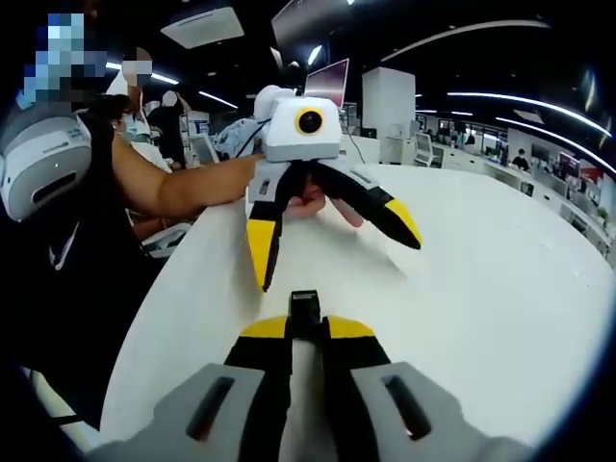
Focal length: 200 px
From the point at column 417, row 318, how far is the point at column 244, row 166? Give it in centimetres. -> Approx. 32.1cm
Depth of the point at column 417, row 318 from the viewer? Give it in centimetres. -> Approx. 12.8cm
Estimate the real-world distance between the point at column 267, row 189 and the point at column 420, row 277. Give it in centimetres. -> Approx. 16.3cm
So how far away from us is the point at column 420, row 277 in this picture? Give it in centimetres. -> Approx. 16.6cm
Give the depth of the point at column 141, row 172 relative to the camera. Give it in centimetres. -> Approx. 29.2cm
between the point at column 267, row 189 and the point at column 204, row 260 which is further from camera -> The point at column 204, row 260
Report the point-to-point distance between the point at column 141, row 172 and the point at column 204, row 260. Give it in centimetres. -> Approx. 27.9cm
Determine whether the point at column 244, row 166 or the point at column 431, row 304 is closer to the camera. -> The point at column 431, row 304
